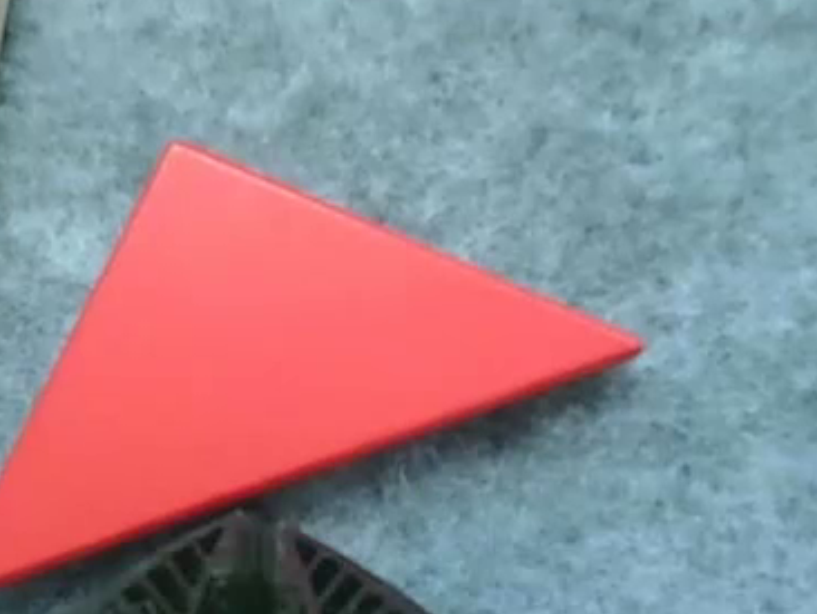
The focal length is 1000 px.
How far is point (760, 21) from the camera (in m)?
0.137
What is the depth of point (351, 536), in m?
0.134
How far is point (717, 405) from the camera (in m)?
0.133
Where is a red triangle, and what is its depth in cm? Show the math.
Pixel: (266, 338)
Edges: (174, 145), (294, 477)
Size in the image = sqrt((294 - 174)**2 + (477 - 145)**2) = 353 px
Physical size ~ 4.6 cm
Distance from the camera = focal length * physical size / size in the image = 1000 * 4.6 / 353 = 13.0 cm
